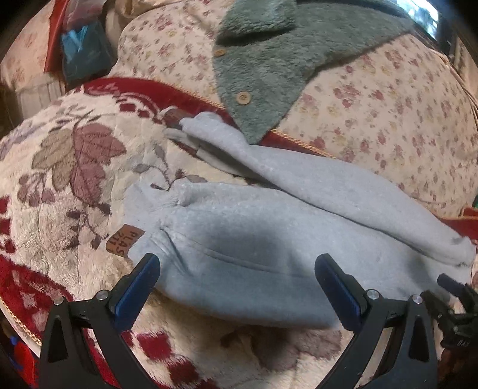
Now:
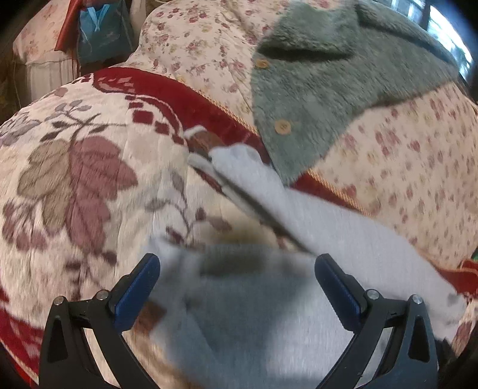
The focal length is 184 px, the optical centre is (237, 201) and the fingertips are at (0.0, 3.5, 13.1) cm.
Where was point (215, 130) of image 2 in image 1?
[187, 109]
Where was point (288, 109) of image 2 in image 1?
[246, 83]
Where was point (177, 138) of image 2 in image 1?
[156, 120]
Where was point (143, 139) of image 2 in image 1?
[129, 122]
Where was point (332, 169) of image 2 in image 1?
[297, 126]
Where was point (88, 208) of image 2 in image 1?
[88, 170]
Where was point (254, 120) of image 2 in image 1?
[219, 98]
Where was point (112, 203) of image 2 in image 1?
[107, 166]
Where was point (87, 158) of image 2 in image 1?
[87, 137]
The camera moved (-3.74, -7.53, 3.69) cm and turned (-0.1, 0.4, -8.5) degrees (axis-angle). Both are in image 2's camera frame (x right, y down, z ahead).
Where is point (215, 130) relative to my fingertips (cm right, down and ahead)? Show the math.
Same point in image 1: (187, 109)
Lens distortion: too large to triangulate
Depth by eye ≈ 29.8 cm
Right of the camera ≈ -3.7 cm
Down from the camera ≈ -12.2 cm
Offset = (right, down, depth) - fingertips = (-3.7, -12.2, 29.8) - (0.0, 3.5, 13.1) = (-3.7, -15.7, 16.7) cm
Would closing now pinch that exact spot? no
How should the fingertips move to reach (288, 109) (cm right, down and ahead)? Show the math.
Same point in image 1: (246, 83)
Lens distortion: too large to triangulate
Depth by eye ≈ 27.4 cm
Right of the camera ≈ 8.6 cm
Down from the camera ≈ -15.3 cm
Offset = (right, down, depth) - fingertips = (8.6, -15.3, 27.4) - (0.0, 3.5, 13.1) = (8.6, -18.8, 14.3) cm
Would closing now pinch that exact spot? no
